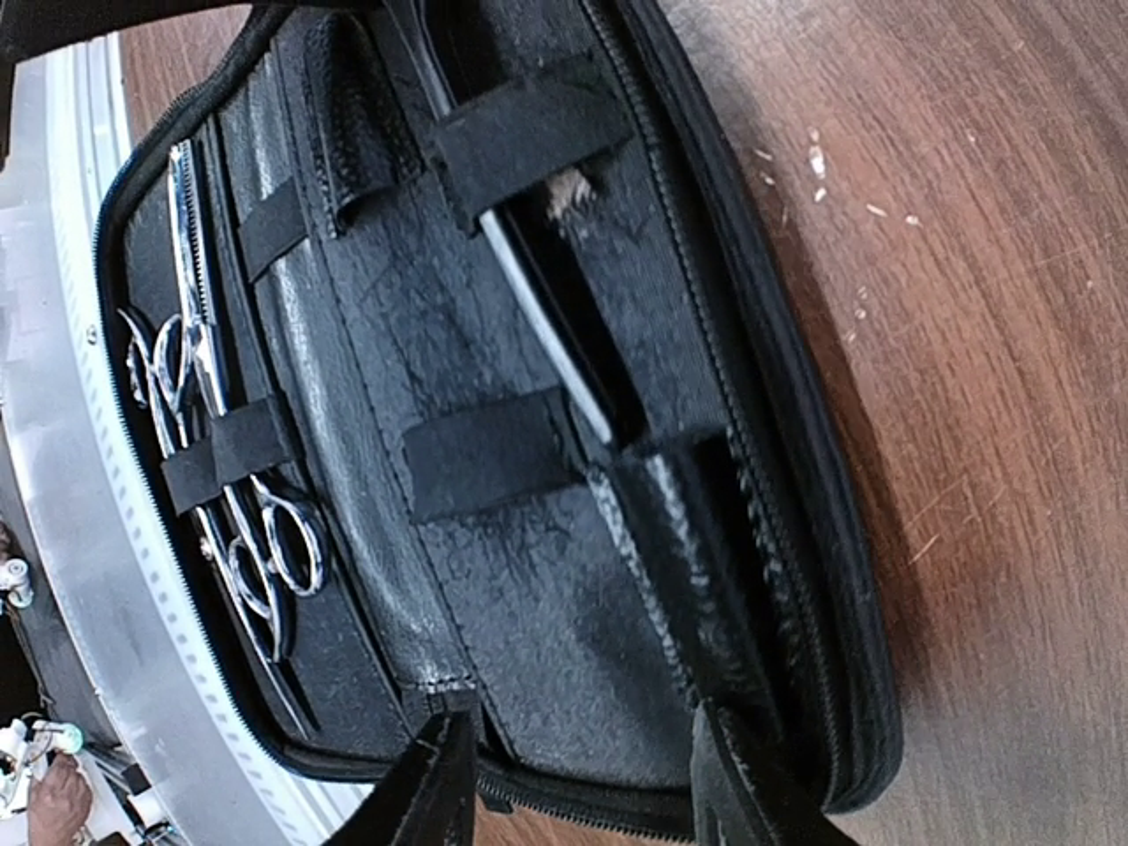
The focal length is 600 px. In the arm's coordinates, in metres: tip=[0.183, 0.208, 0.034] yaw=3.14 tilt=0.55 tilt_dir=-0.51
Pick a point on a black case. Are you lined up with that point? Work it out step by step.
Black case: pixel (640, 607)
Going straight down, the gripper lands at: (632, 679)
Offset right in the picture ≈ 0.002 m
Offset up in the picture ≈ 0.017 m
Picture right, in the arm's axes = (cos(yaw), sin(yaw)) = (cos(3.14), sin(3.14)) = (-1.000, 0.002)
Picture up, in the arm's axes = (-sin(yaw), cos(yaw)) = (-0.002, -1.000)
Move = offset right * picture right + offset up * picture up = 0.002 * (-1.000, 0.002) + 0.017 * (-0.002, -1.000) = (-0.002, -0.017) m
Goal = tip + move = (0.183, 0.208) + (-0.002, -0.017) = (0.181, 0.191) m
Length of the move = sqrt((-0.002)^2 + (-0.017)^2) = 0.017 m
Lined up (within 0.02 m)? 0.017 < 0.02, so yes
